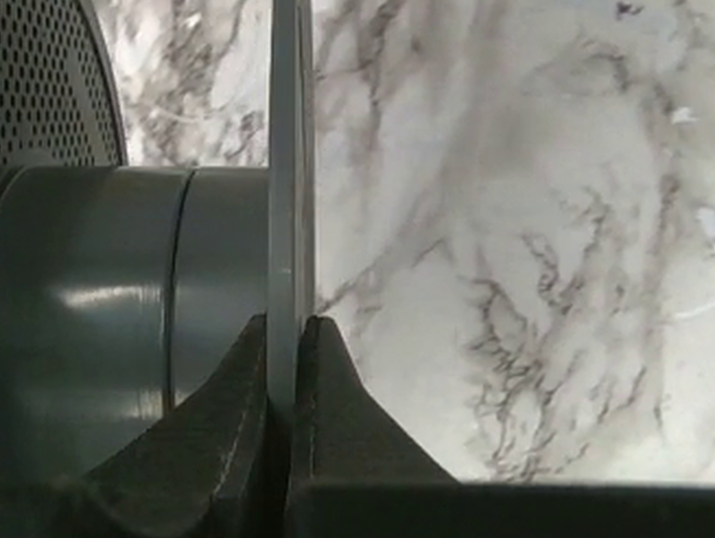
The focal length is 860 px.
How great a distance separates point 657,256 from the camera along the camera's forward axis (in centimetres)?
33.7

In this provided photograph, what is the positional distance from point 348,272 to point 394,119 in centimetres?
7.1

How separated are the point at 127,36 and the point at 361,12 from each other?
124 millimetres

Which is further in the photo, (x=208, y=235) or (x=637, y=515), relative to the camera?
(x=208, y=235)

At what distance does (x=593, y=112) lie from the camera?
13.35 inches

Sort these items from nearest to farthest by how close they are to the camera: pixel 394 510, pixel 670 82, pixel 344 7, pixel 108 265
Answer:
pixel 394 510 < pixel 108 265 < pixel 670 82 < pixel 344 7

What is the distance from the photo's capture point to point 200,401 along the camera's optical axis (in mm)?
103

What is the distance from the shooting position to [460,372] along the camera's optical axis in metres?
0.372

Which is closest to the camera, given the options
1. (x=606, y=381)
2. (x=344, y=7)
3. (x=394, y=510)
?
(x=394, y=510)

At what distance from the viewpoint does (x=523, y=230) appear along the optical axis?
355 mm

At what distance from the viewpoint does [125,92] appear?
420mm

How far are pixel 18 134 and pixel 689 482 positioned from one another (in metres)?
0.285

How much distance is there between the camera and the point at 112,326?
158 mm

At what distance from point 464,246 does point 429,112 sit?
5.9 centimetres

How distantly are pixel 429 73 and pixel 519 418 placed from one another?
0.494ft

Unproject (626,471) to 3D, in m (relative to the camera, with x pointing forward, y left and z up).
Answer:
(0.352, -0.108, -0.081)

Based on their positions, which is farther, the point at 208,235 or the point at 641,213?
the point at 641,213

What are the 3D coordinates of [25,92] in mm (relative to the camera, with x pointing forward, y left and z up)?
(173, 69, 36)

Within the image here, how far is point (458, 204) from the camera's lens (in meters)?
0.364

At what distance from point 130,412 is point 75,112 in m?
0.079

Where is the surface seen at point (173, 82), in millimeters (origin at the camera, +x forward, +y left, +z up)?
(409, 89, 91)

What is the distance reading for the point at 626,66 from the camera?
332 mm
